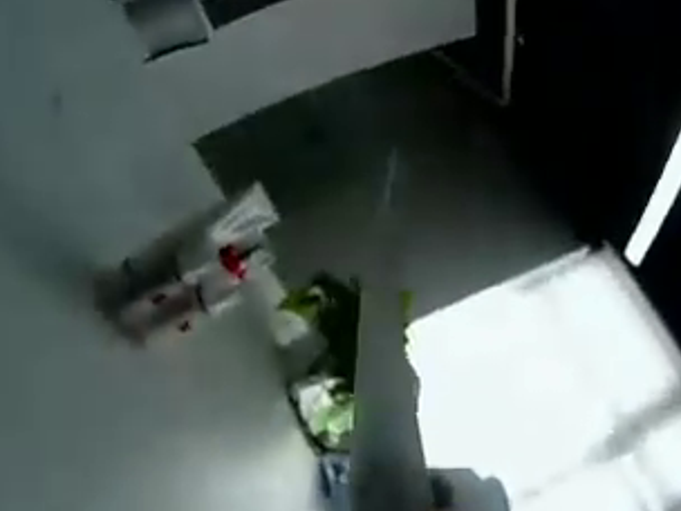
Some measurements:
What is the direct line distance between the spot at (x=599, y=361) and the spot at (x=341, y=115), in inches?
104.7 in.
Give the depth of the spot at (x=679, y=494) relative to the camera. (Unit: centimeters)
192.4 cm.
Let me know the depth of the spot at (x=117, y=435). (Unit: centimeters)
33.4 cm.
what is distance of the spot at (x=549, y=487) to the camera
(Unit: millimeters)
2137 mm.
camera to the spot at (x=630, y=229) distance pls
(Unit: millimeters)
2841 mm.
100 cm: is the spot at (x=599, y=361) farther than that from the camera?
Yes.
